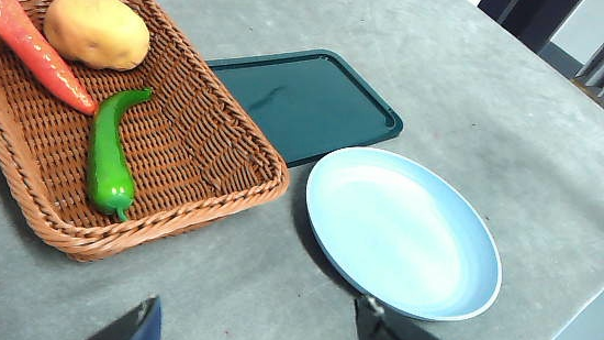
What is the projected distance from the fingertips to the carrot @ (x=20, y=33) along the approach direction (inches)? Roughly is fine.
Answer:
Roughly 12 in.
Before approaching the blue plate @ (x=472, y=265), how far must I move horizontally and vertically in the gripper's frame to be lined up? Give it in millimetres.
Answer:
Go 207 mm to the right and 150 mm down.
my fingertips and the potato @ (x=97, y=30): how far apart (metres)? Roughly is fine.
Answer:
0.38 m away.
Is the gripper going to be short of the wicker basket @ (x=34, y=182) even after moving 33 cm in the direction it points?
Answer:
no
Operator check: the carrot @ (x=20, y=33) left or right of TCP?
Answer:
Left.
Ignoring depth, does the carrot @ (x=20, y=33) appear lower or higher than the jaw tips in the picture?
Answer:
In the picture, the carrot @ (x=20, y=33) appears higher than the jaw tips.
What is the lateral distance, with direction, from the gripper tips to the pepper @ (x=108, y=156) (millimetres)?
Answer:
Looks like 113 mm to the left.
